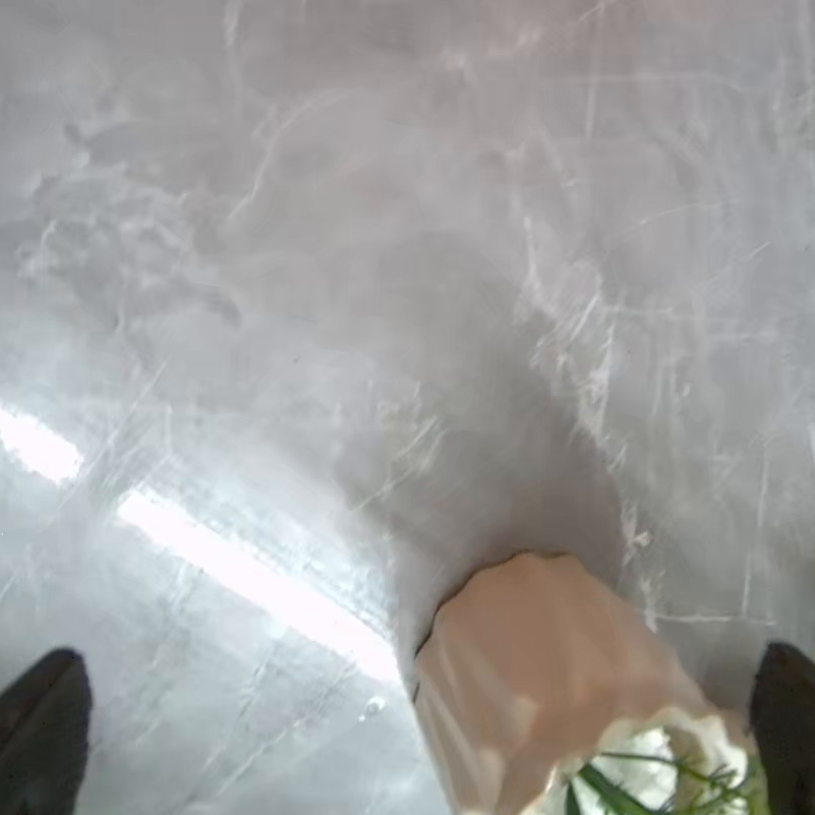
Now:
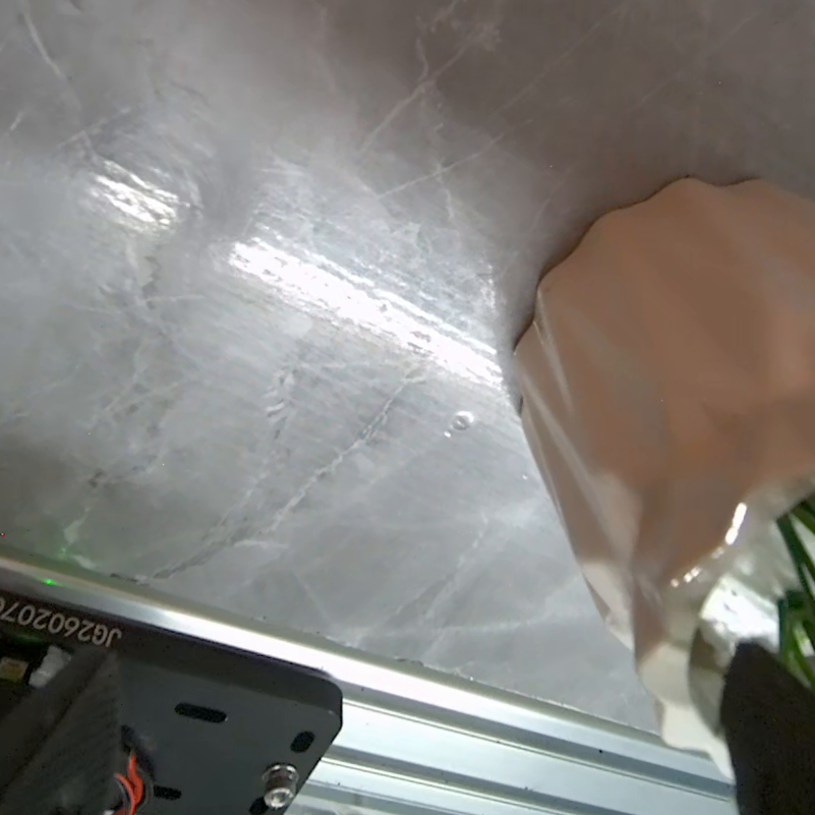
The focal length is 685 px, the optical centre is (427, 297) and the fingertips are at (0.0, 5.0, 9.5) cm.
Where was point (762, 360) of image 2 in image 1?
[565, 679]
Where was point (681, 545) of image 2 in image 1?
[521, 797]
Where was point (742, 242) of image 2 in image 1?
[553, 599]
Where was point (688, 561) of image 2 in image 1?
[531, 805]
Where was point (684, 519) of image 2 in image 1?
[523, 780]
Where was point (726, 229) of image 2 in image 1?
[545, 589]
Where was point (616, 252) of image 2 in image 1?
[485, 596]
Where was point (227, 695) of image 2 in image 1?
out of view
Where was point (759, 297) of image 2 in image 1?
[562, 637]
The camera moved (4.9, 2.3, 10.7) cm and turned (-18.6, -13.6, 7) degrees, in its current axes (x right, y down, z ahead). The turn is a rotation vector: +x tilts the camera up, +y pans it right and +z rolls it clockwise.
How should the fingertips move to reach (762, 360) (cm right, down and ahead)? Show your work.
Same point in image 1: (565, 679)
Lens distortion: small, but non-square pixels can throw off triangulation
Depth by eye ≈ 10.9 cm
Right of the camera = (x − centre x) × depth / focal length = (762 − 427) × 10.9 / 685 = 5.3 cm
Down from the camera = (y − centre y) × depth / focal length = (360 − 297) × 10.9 / 685 = 1.0 cm
Offset = (right, down, depth) − fingertips = (5.3, 1.0, 10.9) − (0.0, 5.0, 9.5) = (5.3, -4.0, 1.4) cm
Between the fingers? no
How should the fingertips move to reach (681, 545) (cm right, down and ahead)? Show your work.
Same point in image 1: (521, 797)
Lens distortion: small, but non-square pixels can throw off triangulation
Depth by eye ≈ 10.3 cm
Right of the camera ≈ 3.8 cm
Down from the camera ≈ 3.5 cm
Offset = (right, down, depth) − fingertips = (3.8, 3.5, 10.3) − (0.0, 5.0, 9.5) = (3.8, -1.5, 0.8) cm
Between the fingers? maybe
